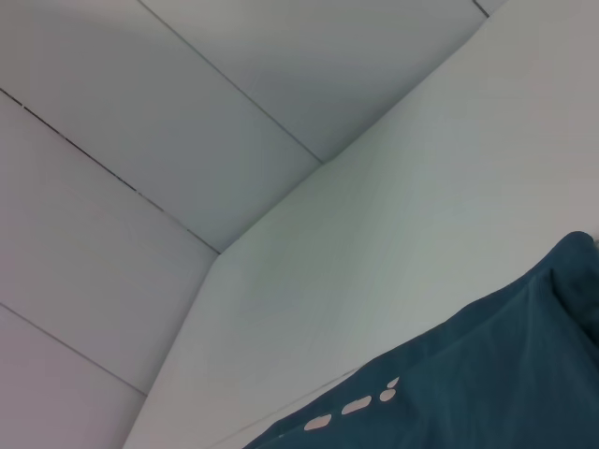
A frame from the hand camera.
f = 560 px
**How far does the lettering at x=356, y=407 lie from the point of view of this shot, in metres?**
0.483 metres or so.

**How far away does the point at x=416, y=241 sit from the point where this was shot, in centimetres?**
59.0 centimetres, roughly.

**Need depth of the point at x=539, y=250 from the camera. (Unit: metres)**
That's 0.432 metres.

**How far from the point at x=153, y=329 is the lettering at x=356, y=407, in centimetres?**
Looks like 69.1 centimetres.

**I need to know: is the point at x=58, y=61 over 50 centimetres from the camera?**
Yes.

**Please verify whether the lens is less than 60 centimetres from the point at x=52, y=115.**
No.

